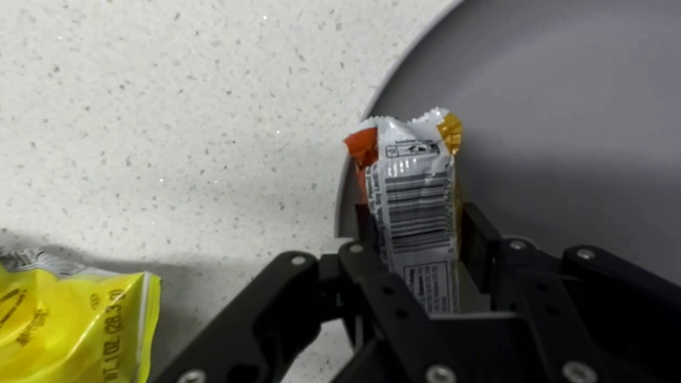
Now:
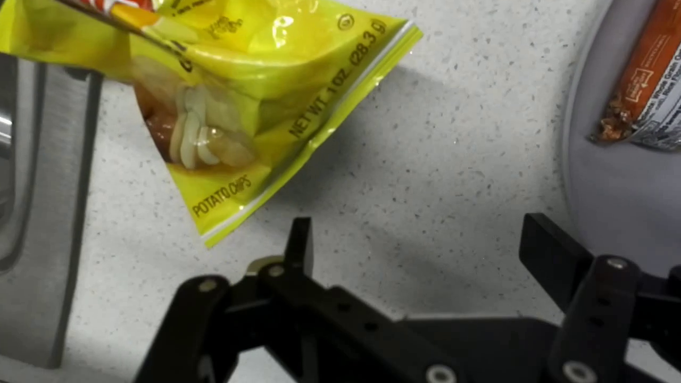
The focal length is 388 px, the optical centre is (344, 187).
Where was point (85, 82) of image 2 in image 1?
out of view
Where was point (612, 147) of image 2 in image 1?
hidden
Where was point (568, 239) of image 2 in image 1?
on the gripper
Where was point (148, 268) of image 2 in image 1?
out of view
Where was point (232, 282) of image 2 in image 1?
out of view
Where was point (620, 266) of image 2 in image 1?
on the gripper
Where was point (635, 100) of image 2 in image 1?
hidden
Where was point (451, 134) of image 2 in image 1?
hidden
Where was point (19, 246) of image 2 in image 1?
out of view
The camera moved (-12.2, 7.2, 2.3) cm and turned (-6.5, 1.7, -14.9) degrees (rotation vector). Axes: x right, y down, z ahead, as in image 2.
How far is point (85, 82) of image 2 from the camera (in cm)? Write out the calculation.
Match in image 1: out of view, so can't triangulate
Depth ~ 21.3 cm
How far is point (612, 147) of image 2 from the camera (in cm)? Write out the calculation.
Match in image 1: hidden, so can't triangulate
Depth ~ 20.3 cm
